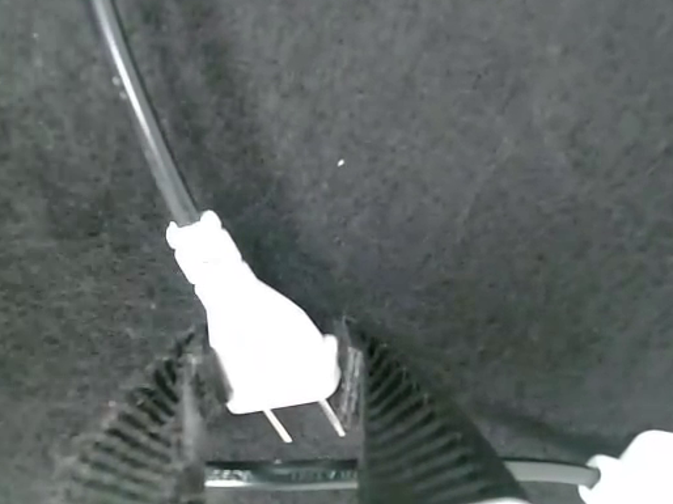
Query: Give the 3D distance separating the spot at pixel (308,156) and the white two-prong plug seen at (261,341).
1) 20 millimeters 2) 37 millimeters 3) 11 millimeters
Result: 2) 37 millimeters
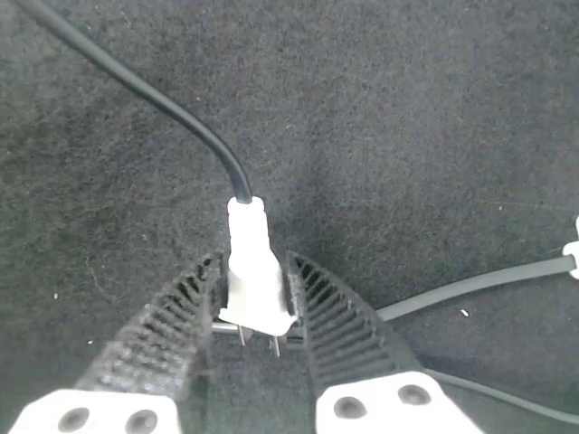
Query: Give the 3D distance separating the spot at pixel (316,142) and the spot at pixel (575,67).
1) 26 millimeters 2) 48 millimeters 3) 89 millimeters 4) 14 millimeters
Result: 3) 89 millimeters
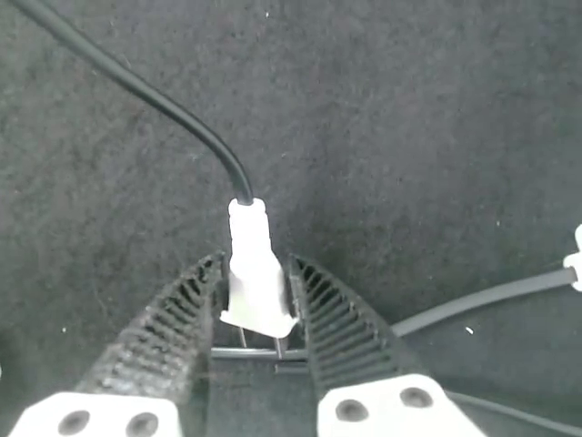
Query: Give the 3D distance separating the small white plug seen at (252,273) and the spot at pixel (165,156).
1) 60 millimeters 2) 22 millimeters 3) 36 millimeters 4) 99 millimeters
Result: 1) 60 millimeters
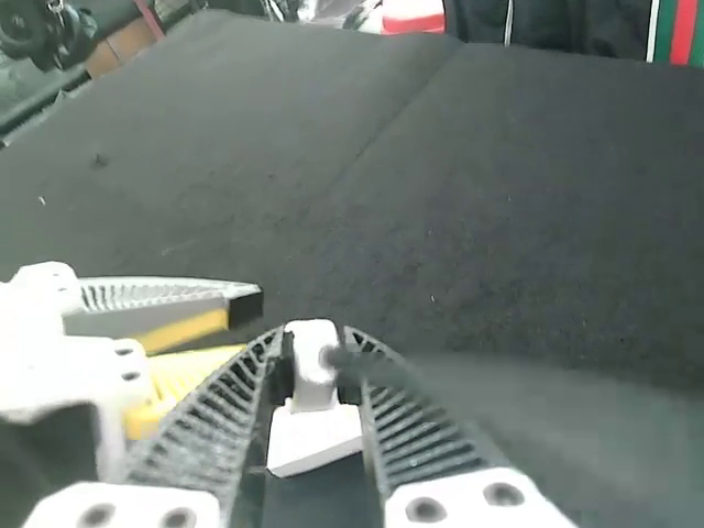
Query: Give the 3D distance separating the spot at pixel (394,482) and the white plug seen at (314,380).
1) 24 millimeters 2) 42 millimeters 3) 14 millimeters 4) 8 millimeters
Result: 2) 42 millimeters
